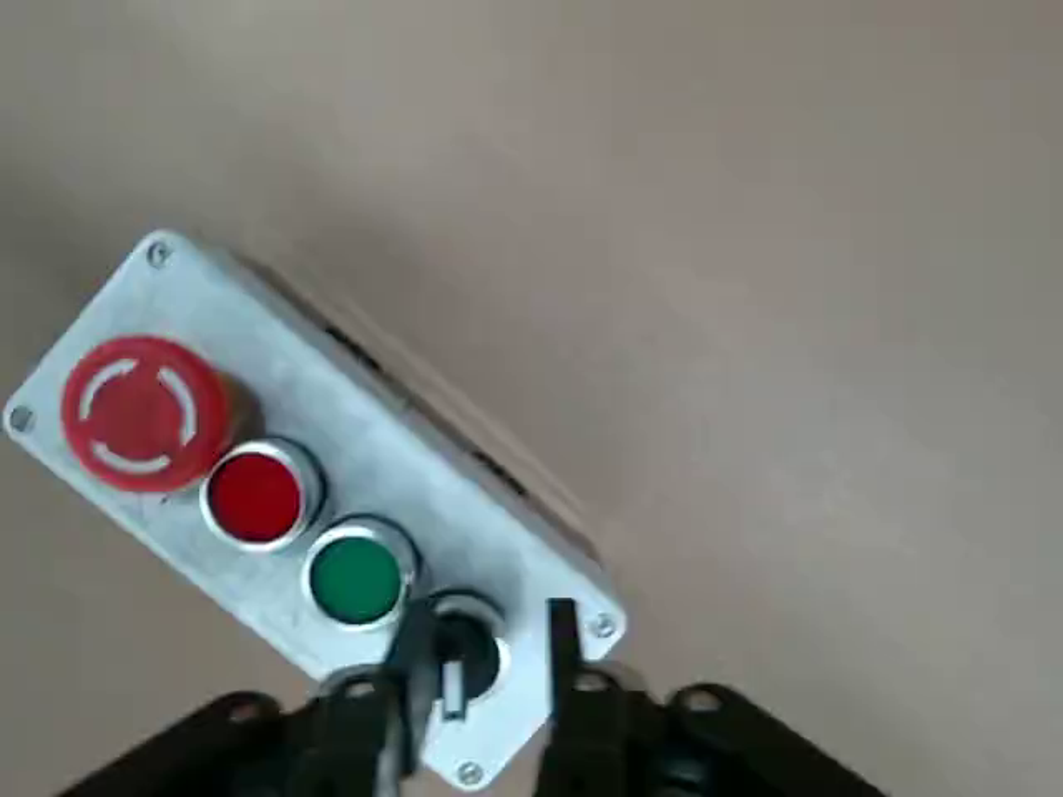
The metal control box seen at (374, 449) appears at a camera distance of seventeen centimetres.
